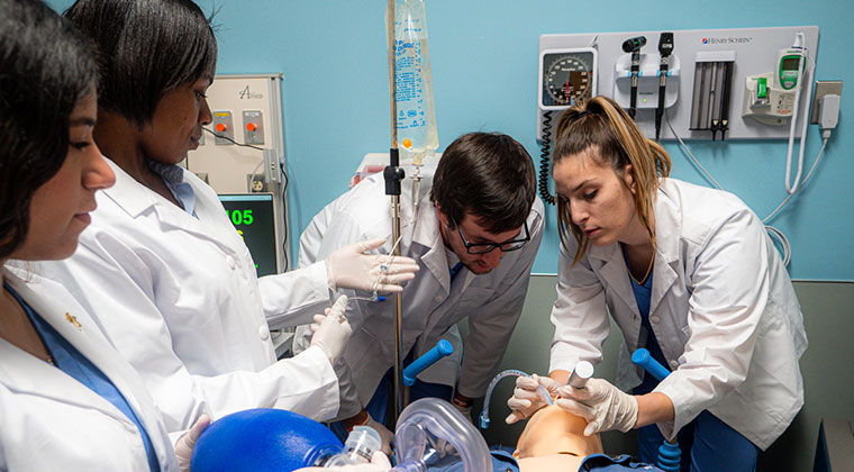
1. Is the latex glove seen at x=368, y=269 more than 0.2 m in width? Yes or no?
No
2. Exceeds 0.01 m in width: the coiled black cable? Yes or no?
Yes
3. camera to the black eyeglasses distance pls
Around 1.33 m
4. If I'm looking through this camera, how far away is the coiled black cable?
Around 1.81 m
